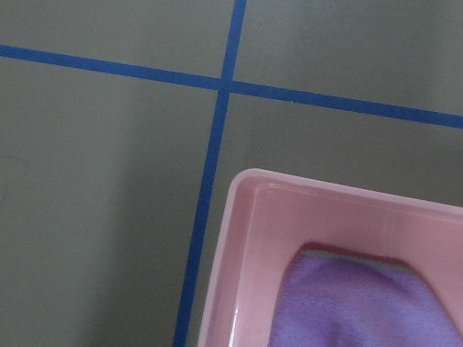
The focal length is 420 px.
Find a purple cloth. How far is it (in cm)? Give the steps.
Pixel: (338, 300)
Edges: (278, 298), (435, 298)
Size in pixels = 435 − 278 = 157 px
True size ≈ 11.4 cm
Depth = focal length × true size / size in pixels = 420 × 11.4 / 157 = 30.5 cm
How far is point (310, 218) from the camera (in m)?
0.335
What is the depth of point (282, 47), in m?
0.354
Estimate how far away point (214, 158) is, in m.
0.349
